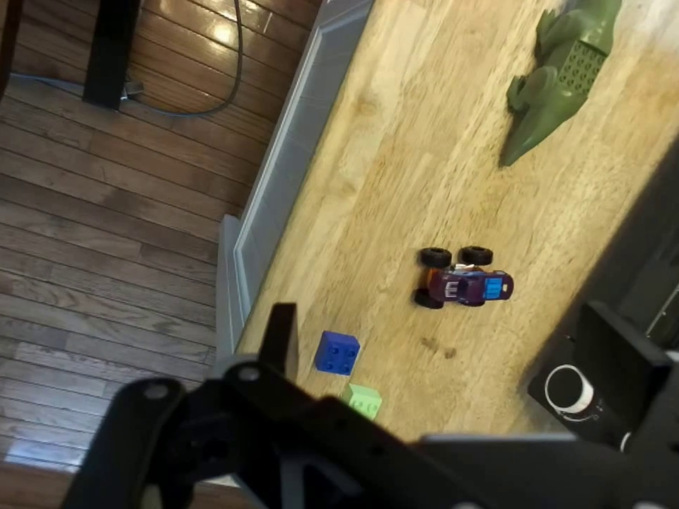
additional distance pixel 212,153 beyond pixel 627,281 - 811 mm
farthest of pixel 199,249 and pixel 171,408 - pixel 199,249
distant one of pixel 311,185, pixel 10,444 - pixel 10,444
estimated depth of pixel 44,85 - 1169 mm
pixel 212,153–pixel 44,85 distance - 389 mm
